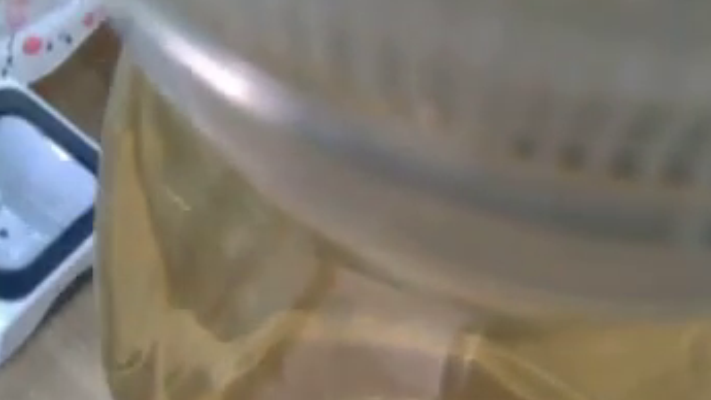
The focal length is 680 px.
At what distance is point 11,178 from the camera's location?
1.129ft

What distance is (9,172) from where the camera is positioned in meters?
0.34

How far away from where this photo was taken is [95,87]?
1.503ft

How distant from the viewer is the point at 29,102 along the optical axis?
36.1 centimetres

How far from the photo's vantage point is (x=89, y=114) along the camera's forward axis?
0.44 m

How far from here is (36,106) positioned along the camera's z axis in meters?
0.36

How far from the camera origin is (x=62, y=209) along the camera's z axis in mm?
346

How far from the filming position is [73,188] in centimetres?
35.3
